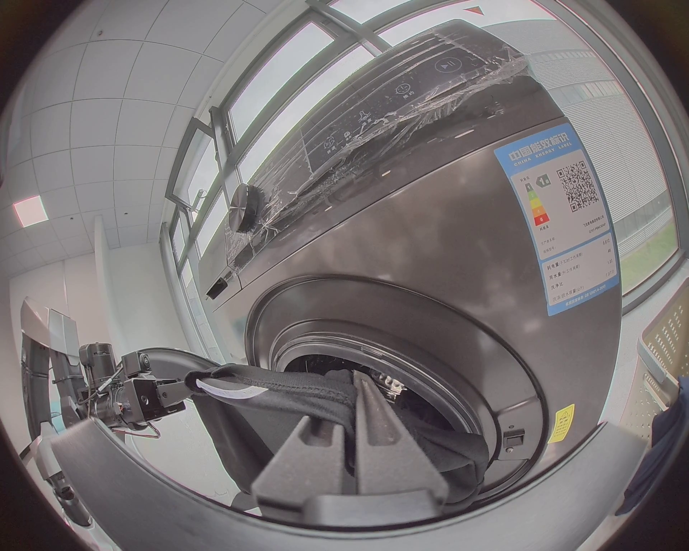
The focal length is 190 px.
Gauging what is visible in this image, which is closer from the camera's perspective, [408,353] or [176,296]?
[408,353]

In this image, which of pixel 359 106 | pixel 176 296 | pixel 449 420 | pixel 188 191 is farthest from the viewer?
pixel 176 296

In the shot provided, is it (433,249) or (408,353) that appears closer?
(433,249)

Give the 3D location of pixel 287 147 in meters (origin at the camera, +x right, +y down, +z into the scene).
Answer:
(-0.056, -0.126, 0.158)

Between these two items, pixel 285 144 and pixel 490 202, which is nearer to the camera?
pixel 490 202

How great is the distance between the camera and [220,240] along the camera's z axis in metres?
0.26

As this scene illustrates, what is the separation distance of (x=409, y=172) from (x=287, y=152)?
0.12 metres

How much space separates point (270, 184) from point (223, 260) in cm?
15.3

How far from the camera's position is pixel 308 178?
141mm

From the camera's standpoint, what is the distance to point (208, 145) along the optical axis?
157.6 centimetres

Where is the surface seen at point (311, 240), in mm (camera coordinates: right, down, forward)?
(-29, -30, 161)

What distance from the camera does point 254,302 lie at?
0.791ft

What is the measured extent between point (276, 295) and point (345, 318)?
0.10 metres

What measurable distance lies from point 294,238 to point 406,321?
0.12 meters

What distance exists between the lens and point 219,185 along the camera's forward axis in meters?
1.56

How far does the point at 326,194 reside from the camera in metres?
0.14

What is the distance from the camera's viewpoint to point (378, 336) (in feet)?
0.53

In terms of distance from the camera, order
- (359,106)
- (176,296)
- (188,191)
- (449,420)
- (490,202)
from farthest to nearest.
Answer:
(176,296)
(188,191)
(449,420)
(359,106)
(490,202)

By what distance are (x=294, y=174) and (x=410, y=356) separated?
18.8 centimetres

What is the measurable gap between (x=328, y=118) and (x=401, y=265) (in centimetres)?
13.4

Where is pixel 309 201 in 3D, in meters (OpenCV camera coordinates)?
(-0.029, -0.061, 0.148)

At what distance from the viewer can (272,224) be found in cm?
17.6

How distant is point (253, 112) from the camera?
1.17 meters
